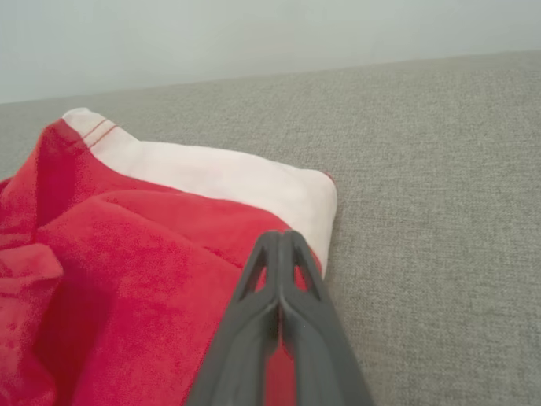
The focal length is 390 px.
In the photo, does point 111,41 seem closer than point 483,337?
No

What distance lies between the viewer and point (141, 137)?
10.82 inches

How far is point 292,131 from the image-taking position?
0.235 m

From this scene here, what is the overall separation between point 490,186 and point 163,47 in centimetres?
44.0

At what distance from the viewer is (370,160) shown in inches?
7.74

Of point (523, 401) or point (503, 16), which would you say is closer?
point (523, 401)

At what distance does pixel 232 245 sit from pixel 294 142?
0.328 feet

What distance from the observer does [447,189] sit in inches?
6.71

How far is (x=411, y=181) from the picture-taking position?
180 mm

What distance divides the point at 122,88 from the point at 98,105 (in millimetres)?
230

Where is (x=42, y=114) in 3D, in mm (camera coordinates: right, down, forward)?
(-211, -82, 364)

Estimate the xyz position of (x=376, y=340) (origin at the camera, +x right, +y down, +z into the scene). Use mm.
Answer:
(37, 48, 134)

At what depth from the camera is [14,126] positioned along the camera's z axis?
0.357 metres

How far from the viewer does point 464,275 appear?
0.461ft

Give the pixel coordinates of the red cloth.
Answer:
(66, 297)

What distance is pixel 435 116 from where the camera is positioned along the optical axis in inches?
8.31

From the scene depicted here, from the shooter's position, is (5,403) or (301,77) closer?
(5,403)

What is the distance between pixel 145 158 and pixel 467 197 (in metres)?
0.146
